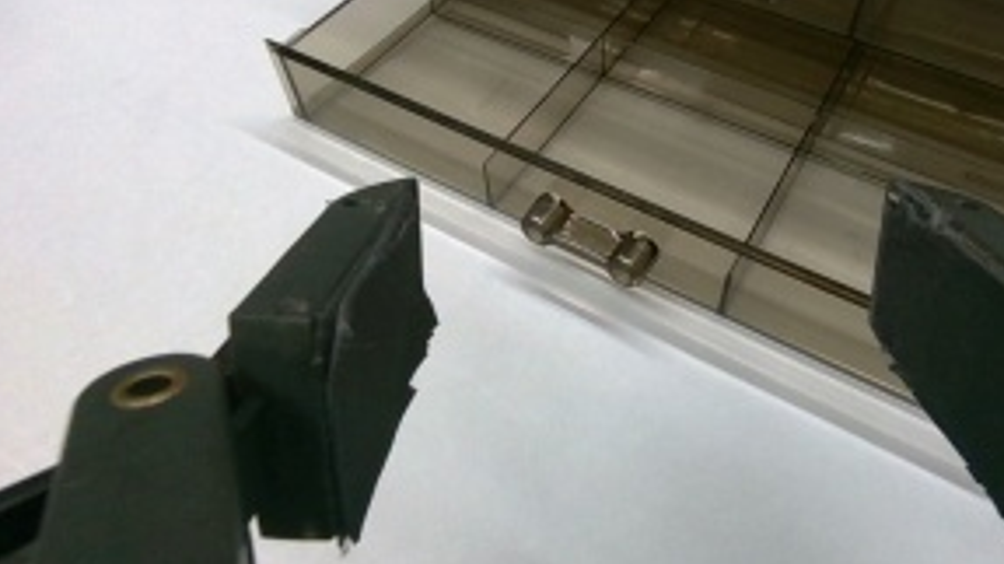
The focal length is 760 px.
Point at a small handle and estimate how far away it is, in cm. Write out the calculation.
Pixel: (620, 250)
Endpoints: (531, 210), (647, 266)
Size in pixels = √((647 − 531)² + (266 − 210)²) = 129 px
Real size ≈ 3.3 cm
Depth = focal length × real size / size in pixels = 760 × 3.3 / 129 = 19.4 cm
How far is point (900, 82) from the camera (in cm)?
25.6
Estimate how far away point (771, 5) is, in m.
0.217
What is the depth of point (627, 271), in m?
0.183
